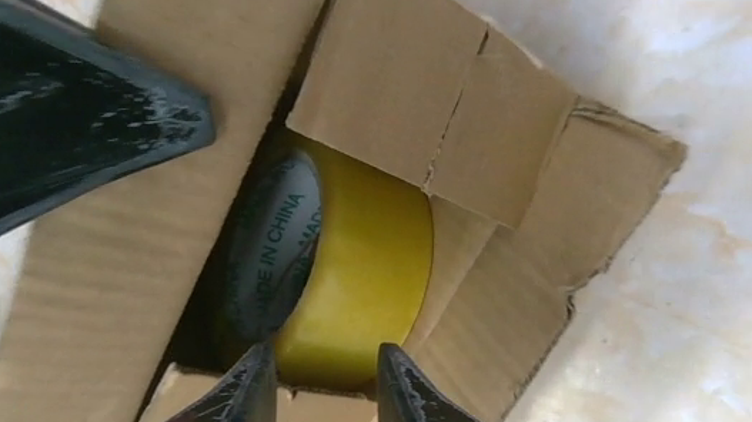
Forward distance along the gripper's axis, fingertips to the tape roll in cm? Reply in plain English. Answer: Something like 6.3 cm.
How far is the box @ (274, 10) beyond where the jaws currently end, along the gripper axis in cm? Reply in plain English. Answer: 6.0 cm from the fingertips.
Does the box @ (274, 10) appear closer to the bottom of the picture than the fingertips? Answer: No.
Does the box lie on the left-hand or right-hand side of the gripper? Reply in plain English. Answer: Left.
